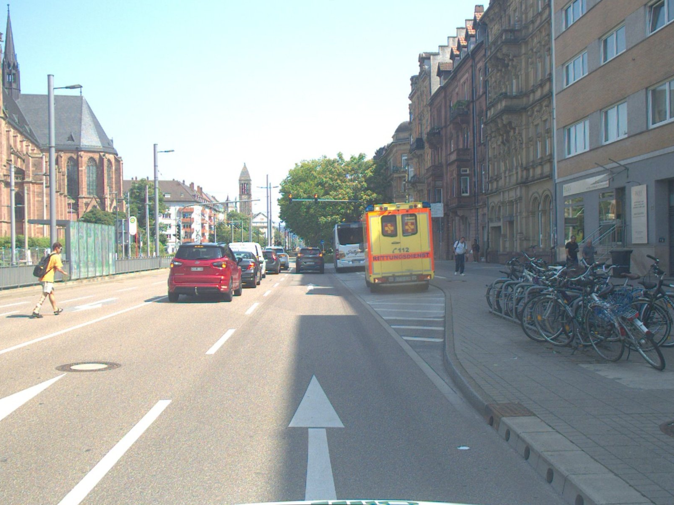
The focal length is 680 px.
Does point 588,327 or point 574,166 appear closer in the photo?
point 588,327

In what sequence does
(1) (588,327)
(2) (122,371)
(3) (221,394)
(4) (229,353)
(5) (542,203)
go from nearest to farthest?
(3) (221,394), (2) (122,371), (1) (588,327), (4) (229,353), (5) (542,203)

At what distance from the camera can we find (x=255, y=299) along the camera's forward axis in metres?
19.6

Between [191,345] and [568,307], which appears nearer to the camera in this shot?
[568,307]

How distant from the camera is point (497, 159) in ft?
157

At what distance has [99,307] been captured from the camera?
17.8 metres

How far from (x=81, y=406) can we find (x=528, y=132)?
38121 mm

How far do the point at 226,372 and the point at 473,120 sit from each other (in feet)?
157

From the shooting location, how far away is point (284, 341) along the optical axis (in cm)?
1126

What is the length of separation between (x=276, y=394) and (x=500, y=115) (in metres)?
37.6

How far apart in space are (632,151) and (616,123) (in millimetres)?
2190

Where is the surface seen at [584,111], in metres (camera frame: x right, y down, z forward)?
(11.87, -6.44, 32.76)

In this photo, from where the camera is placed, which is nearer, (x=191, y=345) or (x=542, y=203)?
(x=191, y=345)

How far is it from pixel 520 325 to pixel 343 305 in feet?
22.5

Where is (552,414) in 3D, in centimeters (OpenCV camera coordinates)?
(182, 131, 579)

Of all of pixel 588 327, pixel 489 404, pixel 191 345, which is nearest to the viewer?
pixel 489 404

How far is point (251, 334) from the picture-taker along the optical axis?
12051mm

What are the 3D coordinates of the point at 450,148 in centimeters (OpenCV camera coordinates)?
(1059, -924, 6352)

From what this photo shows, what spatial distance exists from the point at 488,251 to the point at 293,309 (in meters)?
35.1

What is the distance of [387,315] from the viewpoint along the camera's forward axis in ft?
50.3

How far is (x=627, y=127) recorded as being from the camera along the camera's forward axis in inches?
1115

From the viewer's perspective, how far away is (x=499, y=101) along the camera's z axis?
42590 mm

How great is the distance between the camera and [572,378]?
24.0 ft
